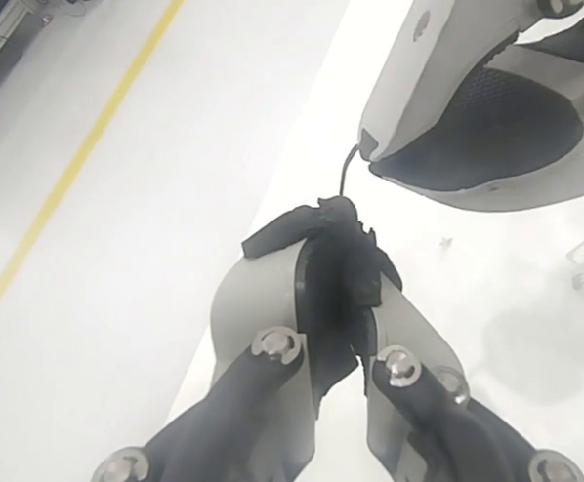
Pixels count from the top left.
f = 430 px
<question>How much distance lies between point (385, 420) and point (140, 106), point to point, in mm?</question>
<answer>2095 mm</answer>
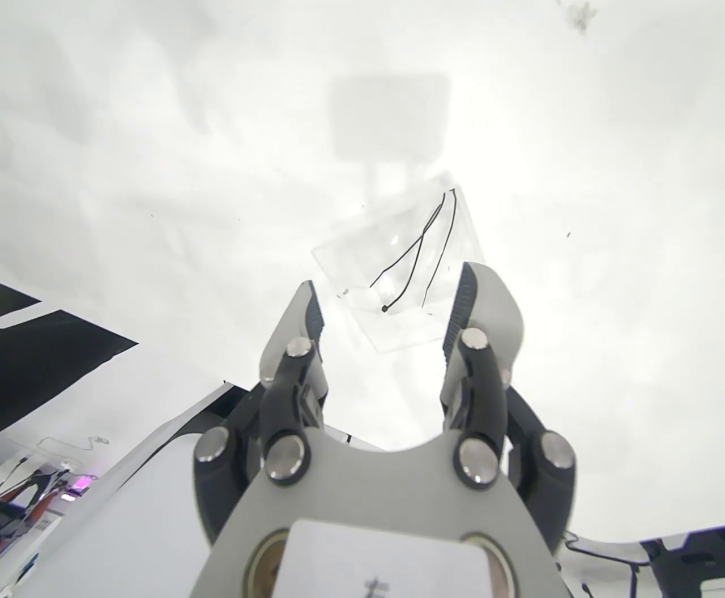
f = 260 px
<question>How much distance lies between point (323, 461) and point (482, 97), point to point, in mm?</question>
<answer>173 mm</answer>
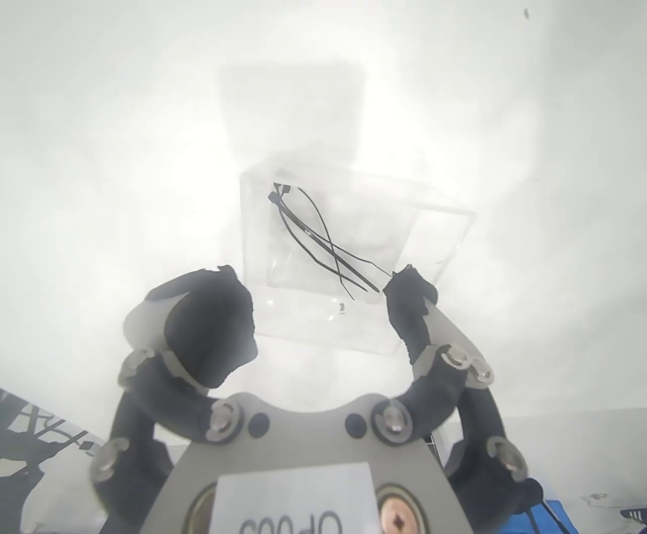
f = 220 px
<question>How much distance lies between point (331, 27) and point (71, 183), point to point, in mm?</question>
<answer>172 mm</answer>
